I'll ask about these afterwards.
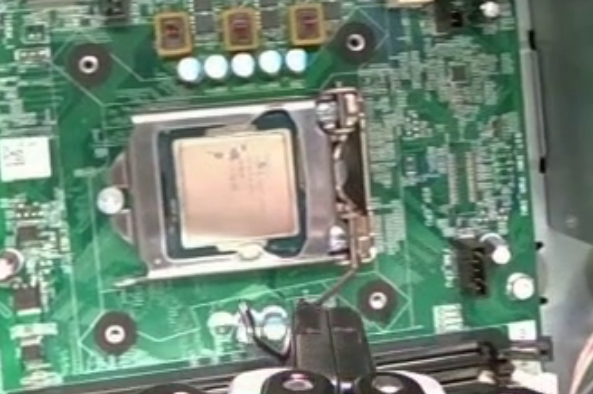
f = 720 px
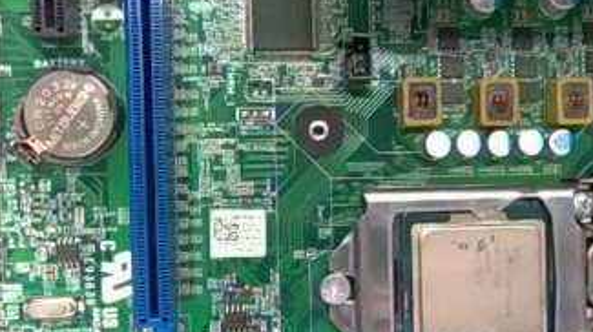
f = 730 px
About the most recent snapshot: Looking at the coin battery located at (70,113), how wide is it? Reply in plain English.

The span of the coin battery located at (70,113) from edge to edge is 0.023 m.

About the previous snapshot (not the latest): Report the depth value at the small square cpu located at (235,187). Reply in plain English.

The small square cpu located at (235,187) sits 0.197 m from the camera.

